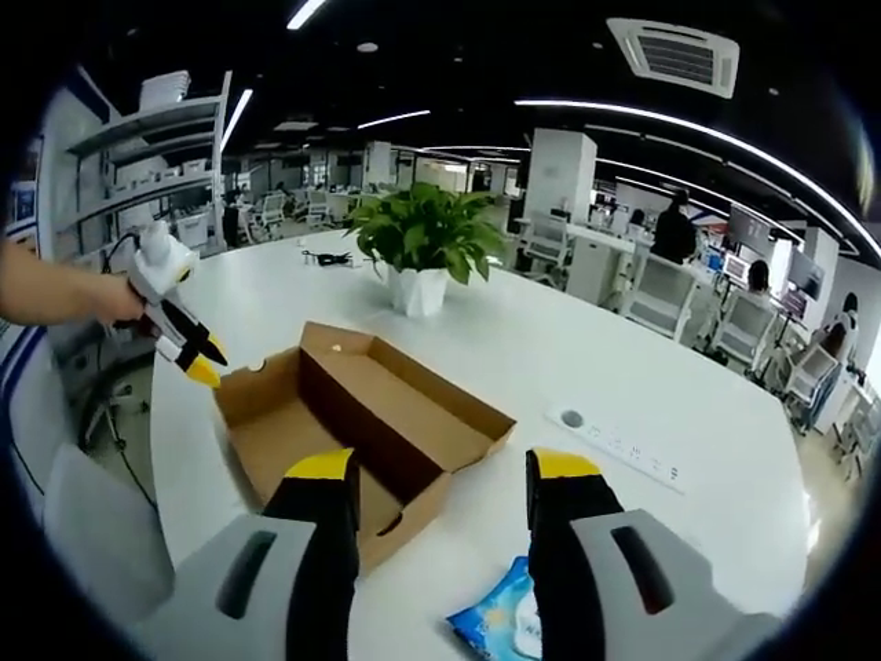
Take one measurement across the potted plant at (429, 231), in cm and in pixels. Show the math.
Actual size: about 24.3 cm
Opposite edges: (403, 191), (462, 283)
Apparent size = sqrt((462 - 403)^2 + (283 - 191)^2) = 109 px
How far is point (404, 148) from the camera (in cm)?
552.4
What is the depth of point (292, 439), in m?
0.345
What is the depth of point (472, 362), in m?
0.560
